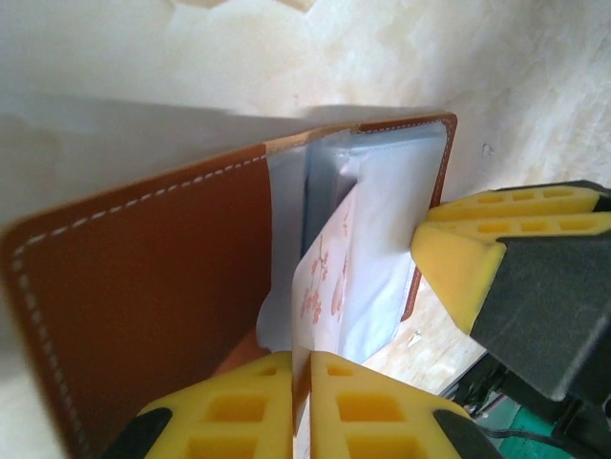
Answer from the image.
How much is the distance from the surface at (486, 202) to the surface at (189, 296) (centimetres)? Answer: 13.1 centimetres
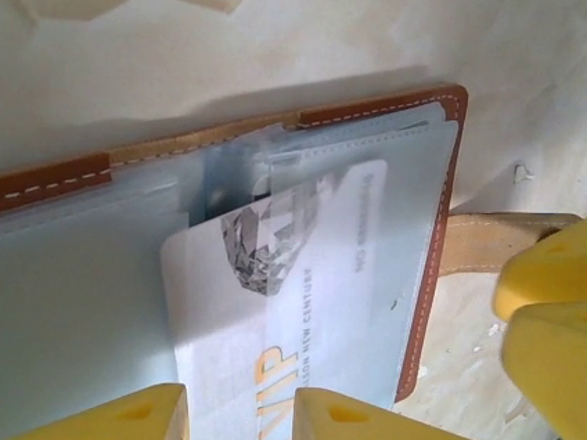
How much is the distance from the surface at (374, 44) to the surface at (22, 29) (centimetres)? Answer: 7.6 centimetres
